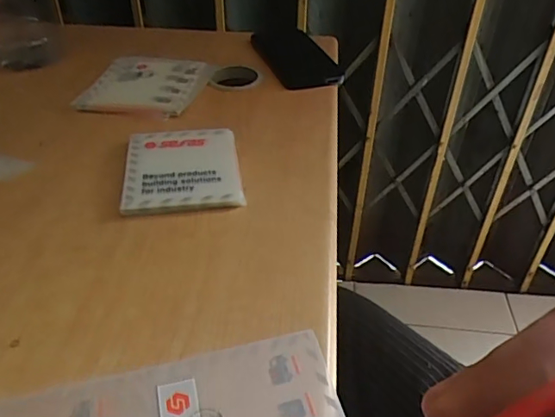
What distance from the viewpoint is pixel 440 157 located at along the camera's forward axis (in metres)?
1.092

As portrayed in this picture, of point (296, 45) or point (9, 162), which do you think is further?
point (296, 45)

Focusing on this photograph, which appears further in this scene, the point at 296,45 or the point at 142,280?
the point at 296,45

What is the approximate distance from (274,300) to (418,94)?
0.795m

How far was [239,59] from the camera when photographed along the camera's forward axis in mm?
618

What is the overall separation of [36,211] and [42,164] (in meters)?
0.062

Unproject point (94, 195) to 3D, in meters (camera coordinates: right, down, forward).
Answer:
(-0.152, -0.011, 0.408)

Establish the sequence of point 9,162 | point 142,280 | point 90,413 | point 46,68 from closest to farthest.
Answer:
1. point 90,413
2. point 142,280
3. point 9,162
4. point 46,68

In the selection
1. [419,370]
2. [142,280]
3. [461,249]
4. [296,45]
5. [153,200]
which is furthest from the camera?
[461,249]

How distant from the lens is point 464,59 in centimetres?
96.4

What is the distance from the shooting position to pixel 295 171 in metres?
0.442

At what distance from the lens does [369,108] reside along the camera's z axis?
105.9cm

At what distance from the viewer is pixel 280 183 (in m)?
0.428

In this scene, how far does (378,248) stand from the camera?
4.439 feet

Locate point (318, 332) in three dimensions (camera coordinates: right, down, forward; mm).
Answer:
(26, 78, 311)

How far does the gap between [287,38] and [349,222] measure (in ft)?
2.081

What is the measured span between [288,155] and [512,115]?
2.527 ft

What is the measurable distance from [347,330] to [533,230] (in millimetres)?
855

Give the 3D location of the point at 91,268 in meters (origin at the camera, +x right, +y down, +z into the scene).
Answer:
(-0.132, 0.043, 0.351)

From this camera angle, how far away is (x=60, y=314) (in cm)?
31.9

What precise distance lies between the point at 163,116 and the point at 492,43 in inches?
32.82

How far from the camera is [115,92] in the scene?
529 millimetres

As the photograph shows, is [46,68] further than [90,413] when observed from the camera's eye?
Yes
